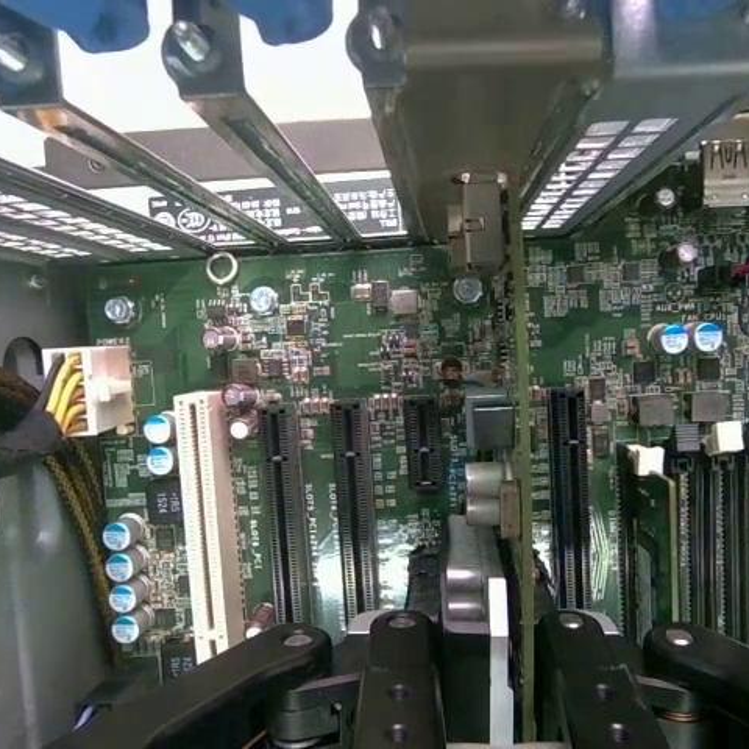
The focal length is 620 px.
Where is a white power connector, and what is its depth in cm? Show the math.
Location: (106, 378)
Edges: (85, 347), (92, 434)
Span in the image = √((92 - 85)² + (434 - 347)²) = 87 px
True span ≈ 2.2 cm
Depth = focal length · true span / span in the image = 620 · 2.2 / 87 = 15.7 cm
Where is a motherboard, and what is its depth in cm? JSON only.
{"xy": [738, 429], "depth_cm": 16.1}
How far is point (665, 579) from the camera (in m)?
0.16
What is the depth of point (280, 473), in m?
0.17
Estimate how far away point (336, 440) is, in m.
0.17
